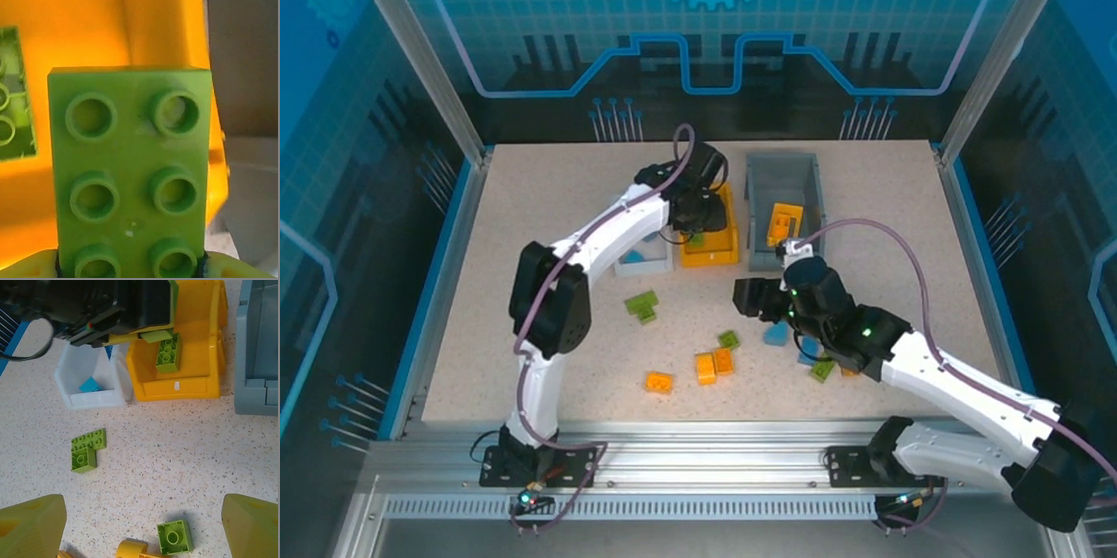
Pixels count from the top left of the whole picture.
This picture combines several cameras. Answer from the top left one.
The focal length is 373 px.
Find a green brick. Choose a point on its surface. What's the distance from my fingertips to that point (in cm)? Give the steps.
Where the fingertips would meet: at (130, 274), depth ≈ 9.3 cm
Green brick: at (131, 197), depth ≈ 7.8 cm
Forward = object depth - fingertip depth = 7.8 - 9.3 = -1.5 cm
Right of the fingertips ≈ 0.0 cm
Down from the fingertips ≈ -2.2 cm
Straight-line distance = sqrt(forward^2 + right^2 + down^2) = sqrt((-1.5)^2 + 0.0^2 + (-2.2)^2) = 2.7 cm
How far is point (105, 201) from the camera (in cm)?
7.8
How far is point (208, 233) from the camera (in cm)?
23.3
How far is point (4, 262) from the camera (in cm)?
15.9
